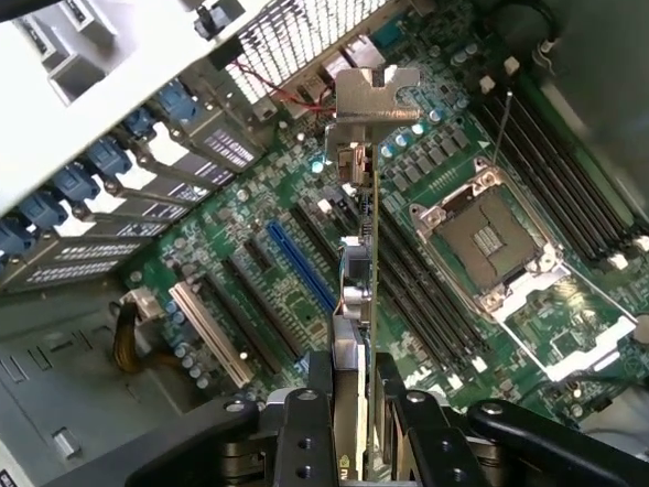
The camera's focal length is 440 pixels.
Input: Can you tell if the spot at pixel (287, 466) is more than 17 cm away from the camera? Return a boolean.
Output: false
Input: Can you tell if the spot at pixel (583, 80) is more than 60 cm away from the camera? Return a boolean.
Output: false
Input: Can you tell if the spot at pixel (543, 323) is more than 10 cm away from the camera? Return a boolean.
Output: true
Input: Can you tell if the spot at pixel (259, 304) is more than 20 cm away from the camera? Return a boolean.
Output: true
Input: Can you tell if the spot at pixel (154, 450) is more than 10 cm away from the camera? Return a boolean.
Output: false
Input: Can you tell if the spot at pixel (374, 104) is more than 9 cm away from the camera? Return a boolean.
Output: true
